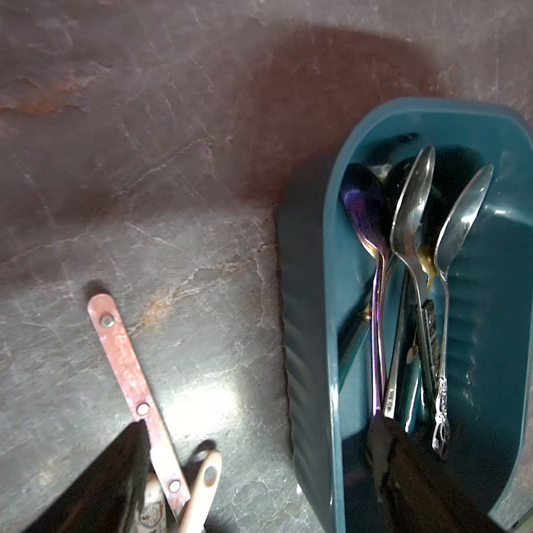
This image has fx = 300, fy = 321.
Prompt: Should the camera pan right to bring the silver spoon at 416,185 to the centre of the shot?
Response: yes

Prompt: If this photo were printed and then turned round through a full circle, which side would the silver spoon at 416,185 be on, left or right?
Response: right

